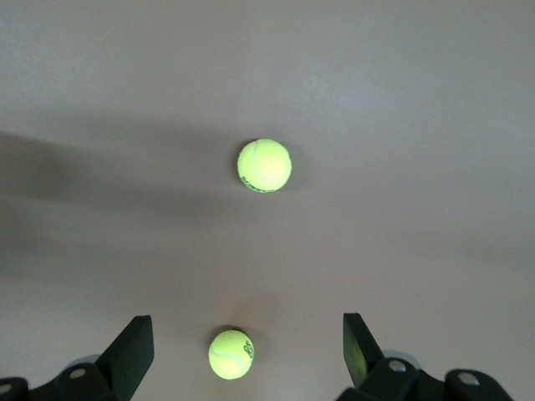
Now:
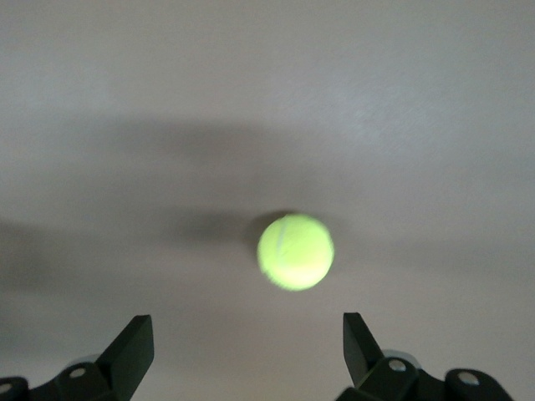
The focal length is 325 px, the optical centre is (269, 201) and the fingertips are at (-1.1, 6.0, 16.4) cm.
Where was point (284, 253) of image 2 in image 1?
[257, 160]
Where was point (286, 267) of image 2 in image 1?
[258, 170]
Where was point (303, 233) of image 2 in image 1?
[270, 147]
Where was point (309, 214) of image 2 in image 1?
[275, 140]
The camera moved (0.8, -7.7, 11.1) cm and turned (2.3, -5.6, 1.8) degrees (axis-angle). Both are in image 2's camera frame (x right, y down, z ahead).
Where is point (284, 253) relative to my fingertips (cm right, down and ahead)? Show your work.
In image 1: (257, 160)
Lens distortion: small
Without the rotation = (257, 160) rotated by (-2.3, 5.6, -1.8) degrees = (288, 173)
Shift in y = 173 - 253 = -80 px
Pixels from centre = 173 - 201 = -28 px
Depth = (focal length * move down - pixels from centre * move ahead) / shift = (325 * (-7.7) - (-28) * 11.1) / (-80) = (-2502.5 - (-310.8)) / (-80) = -2191.7 / (-80) = 27.4 cm
Right of the camera = (x - centre x) * depth / focal length = (284 - 269) * 27.4 / 325 = 1.3 cm
Down from the camera = (y - centre y) * depth / focal length = (253 - 201) * 27.4 / 325 = 4.4 cm
From the fingertips = (right, down, depth) - fingertips = (1.3, 4.4, 27.4) - (-1.1, 6.0, 16.4) = (2.4, -1.6, 11.0) cm
Between the fingers? no
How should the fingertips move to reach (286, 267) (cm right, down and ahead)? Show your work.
In image 1: (258, 170)
Lens distortion: small
Without the rotation = (258, 170) rotated by (-2.3, 5.6, -1.8) degrees = (289, 183)
Shift in y = 183 - 267 = -84 px
Pixels from centre = 183 - 201 = -18 px
Depth = (focal length * move down - pixels from centre * move ahead) / shift = (325 * (-7.7) - (-18) * 11.1) / (-84) = (-2502.5 - (-199.8)) / (-84) = -2302.7 / (-84) = 27.4 cm
Right of the camera = (x - centre x) * depth / focal length = (286 - 269) * 27.4 / 325 = 1.4 cm
Down from the camera = (y - centre y) * depth / focal length = (267 - 201) * 27.4 / 325 = 5.6 cm
From the fingertips = (right, down, depth) - fingertips = (1.4, 5.6, 27.4) - (-1.1, 6.0, 16.4) = (2.5, -0.4, 11.0) cm
Between the fingers? no
